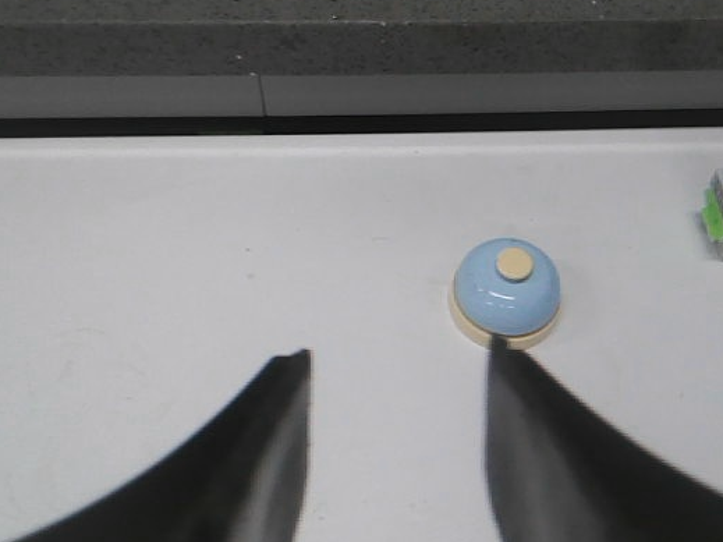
[request] How far from the camera would you say pixel (x=75, y=174) is, in centimetres? Don't use digits.
[reply] Forty-six centimetres
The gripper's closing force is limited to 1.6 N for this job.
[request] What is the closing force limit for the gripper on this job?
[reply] 1.6 N
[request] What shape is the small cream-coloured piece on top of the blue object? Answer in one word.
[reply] Round
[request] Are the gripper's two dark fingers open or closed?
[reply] The gripper's fingers are open.
[request] Where along the depth axis is the bell @ (x=507, y=293), counting from the camera, in centimetres? Don't use digits.
[reply] Thirty-six centimetres
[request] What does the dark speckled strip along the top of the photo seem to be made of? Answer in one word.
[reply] Stone
[request] Please compute the straight-line distance between pixel (x=581, y=230) and pixel (x=584, y=149). In centimetres, please. Don't use digits.
[reply] Seven centimetres
